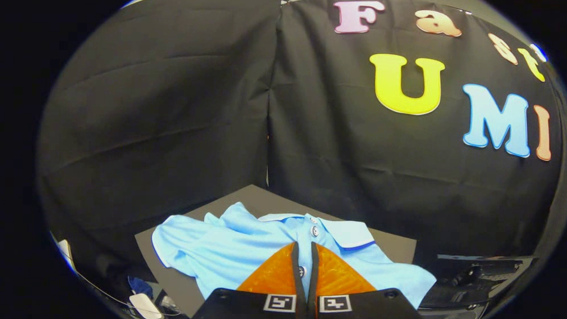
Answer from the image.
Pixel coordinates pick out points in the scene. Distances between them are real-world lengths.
est. distance the spot at pixel column 179, row 69 to the spot at pixel column 423, row 254: 141 centimetres
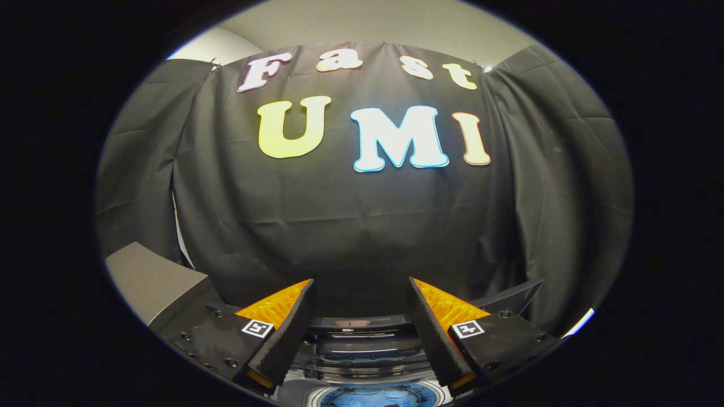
est. distance the spot at pixel column 503, row 128 to the spot at pixel column 285, row 143: 103 centimetres
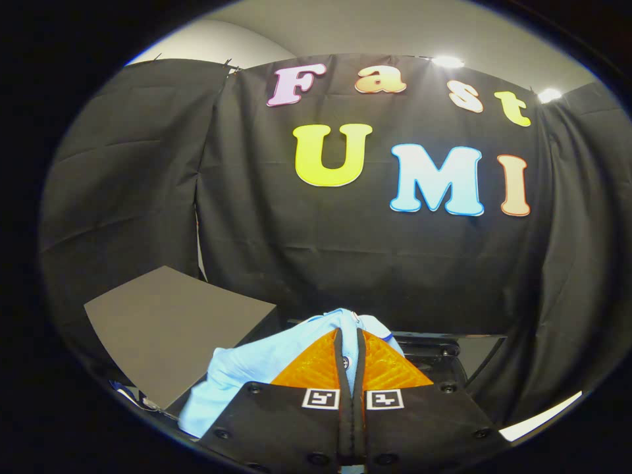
est. distance the spot at pixel column 222, row 280 to the spot at pixel column 475, row 295: 117 centimetres
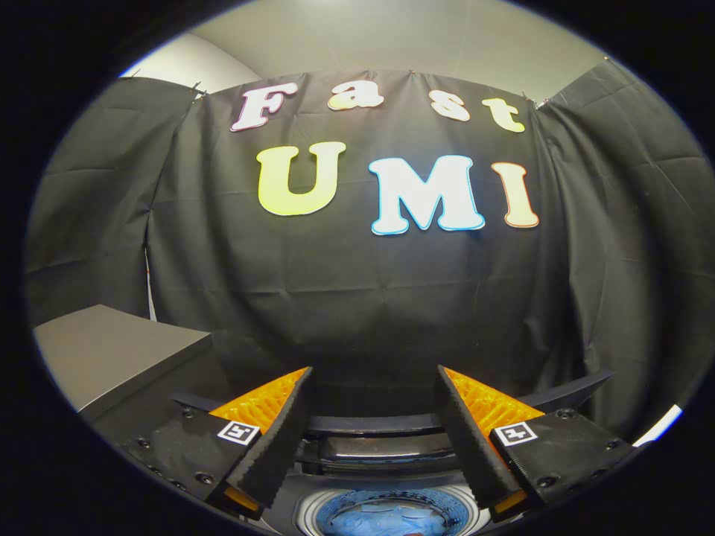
est. distance the spot at pixel column 438, row 251 to the spot at pixel column 426, row 241: 5 centimetres
